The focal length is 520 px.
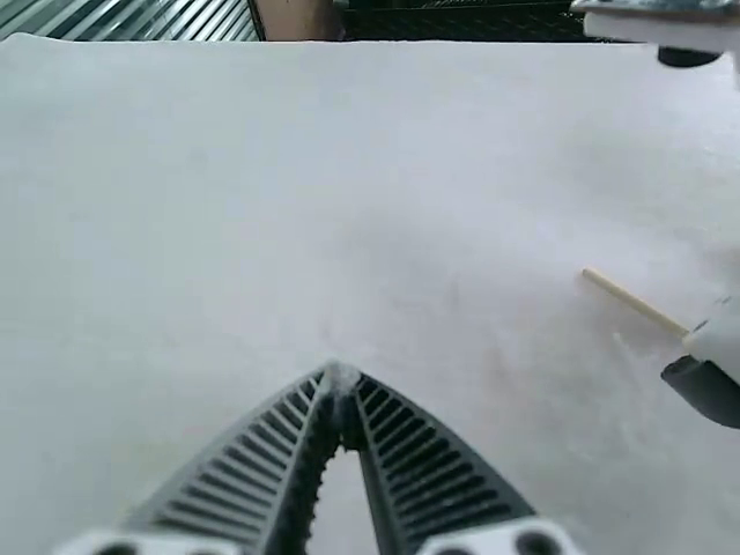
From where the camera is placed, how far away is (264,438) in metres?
0.107

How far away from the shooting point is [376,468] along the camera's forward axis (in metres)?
0.101

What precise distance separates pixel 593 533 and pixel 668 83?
0.257m

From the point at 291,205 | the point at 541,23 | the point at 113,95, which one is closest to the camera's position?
the point at 291,205

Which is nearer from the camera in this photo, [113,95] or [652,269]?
[652,269]

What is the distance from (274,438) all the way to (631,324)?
0.542 feet

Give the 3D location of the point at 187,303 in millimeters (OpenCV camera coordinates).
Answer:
(-77, 14, 238)

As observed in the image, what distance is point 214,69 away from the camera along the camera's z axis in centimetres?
35.2

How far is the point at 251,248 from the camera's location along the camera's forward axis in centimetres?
25.4

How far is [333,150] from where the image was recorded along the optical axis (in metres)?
0.291

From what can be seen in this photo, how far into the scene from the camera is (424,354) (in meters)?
0.212

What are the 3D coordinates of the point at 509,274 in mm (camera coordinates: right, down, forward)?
(66, 1, 230)

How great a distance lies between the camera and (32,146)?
31.5 cm

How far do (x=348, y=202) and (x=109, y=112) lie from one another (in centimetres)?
17.7

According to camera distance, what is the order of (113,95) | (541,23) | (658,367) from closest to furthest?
(658,367) < (113,95) < (541,23)

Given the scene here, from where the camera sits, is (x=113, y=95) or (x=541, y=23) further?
(x=541, y=23)

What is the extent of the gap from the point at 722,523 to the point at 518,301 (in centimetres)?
10.1

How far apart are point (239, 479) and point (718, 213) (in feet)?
0.806

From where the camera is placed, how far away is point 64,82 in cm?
35.5

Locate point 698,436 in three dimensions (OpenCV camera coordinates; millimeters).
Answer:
(120, 58, 185)

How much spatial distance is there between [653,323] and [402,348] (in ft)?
0.330

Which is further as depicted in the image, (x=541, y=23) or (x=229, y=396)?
(x=541, y=23)

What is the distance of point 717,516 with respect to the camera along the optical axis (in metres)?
0.171
